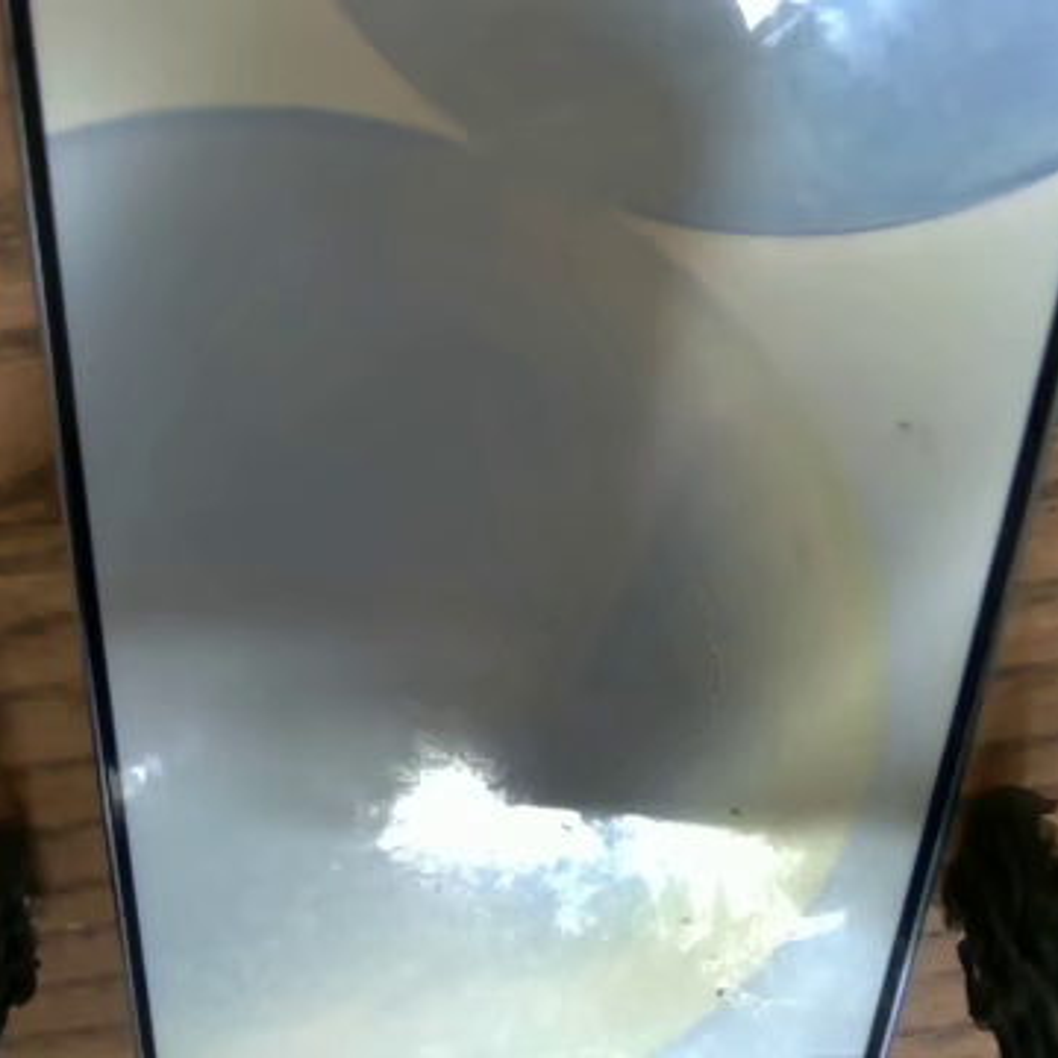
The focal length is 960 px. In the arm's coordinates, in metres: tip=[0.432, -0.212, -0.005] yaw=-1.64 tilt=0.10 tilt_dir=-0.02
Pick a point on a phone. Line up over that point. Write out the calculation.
Phone: at (568, 295)
Where the gripper would land: (460, 868)
Error right in the image ≈ 0.007 m
Error up in the image ≈ 0.057 m
Image right, in the arm's axes = (cos(yaw), sin(yaw)) = (cos(-1.64), sin(-1.64)) = (-0.069, -0.998)
Image up, in the arm's axes = (-sin(yaw), cos(yaw)) = (0.998, -0.069)
Move = error right · image right + error up · image up = 0.007 · (-0.069, -0.998) + 0.057 · (0.998, -0.069) = (0.056, -0.011) m
New position = tip + move = (0.432, -0.212) + (0.056, -0.011) = (0.488, -0.223) m
Distance to move = √(0.056² + (-0.011)²) = 0.057 m
Lined up already (within 0.02 m)? 0.057 ≥ 0.02, so no
